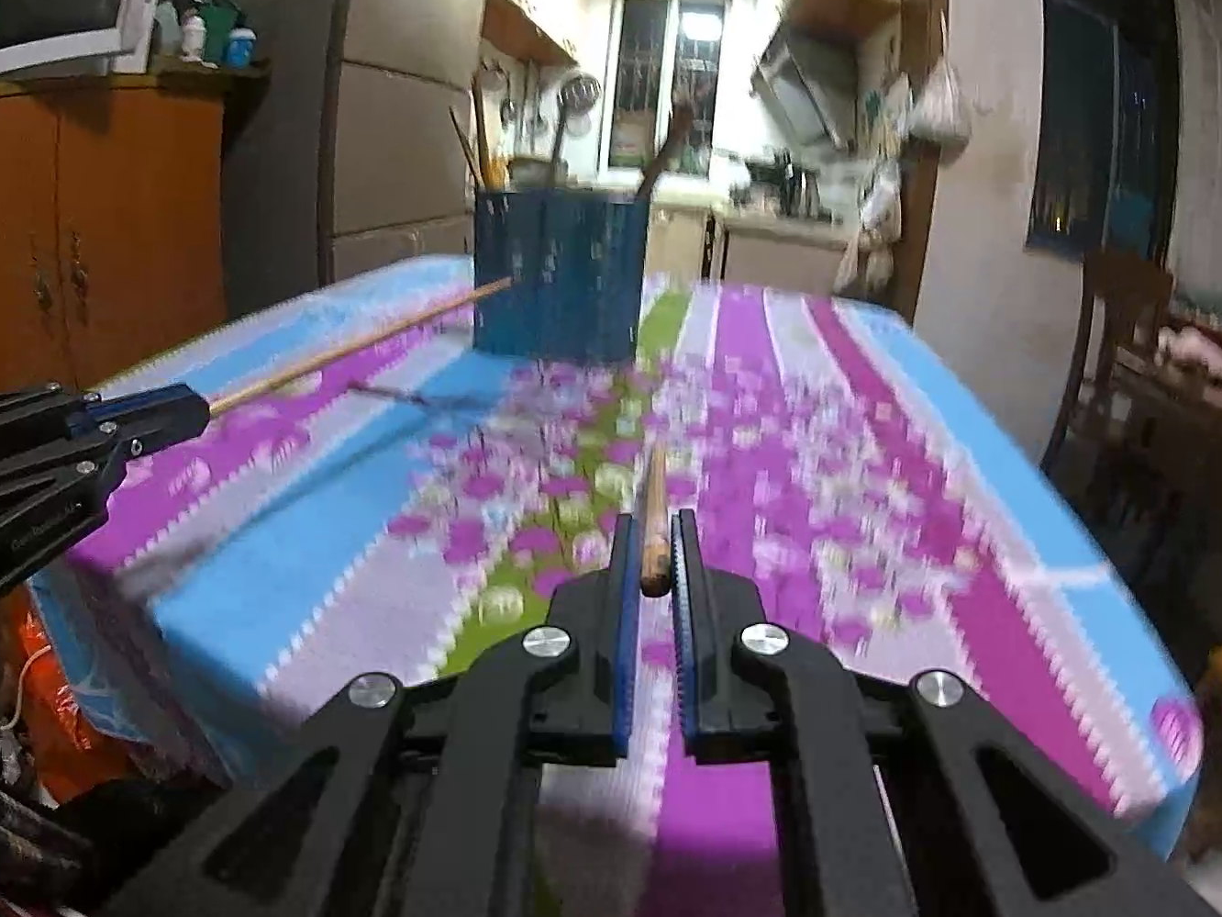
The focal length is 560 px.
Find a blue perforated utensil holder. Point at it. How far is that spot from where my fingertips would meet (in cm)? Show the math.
Where the fingertips would meet: pixel (661, 553), depth ≈ 12.9 cm
Blue perforated utensil holder: pixel (572, 248), depth ≈ 42.6 cm
Ahead = object depth - fingertip depth = 42.6 - 12.9 = 29.7 cm
Right of the fingertips ≈ -6.6 cm
Down from the fingertips ≈ -15.3 cm
Straight-line distance = sqrt(ahead^2 + right^2 + down^2) = sqrt(29.7^2 + (-6.6)^2 + (-15.3)^2) = 34.1 cm
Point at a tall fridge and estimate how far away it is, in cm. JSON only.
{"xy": [389, 7], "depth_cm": 86.2}
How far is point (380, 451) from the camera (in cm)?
30.3
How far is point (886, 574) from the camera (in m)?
0.244
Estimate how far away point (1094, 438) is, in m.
1.443
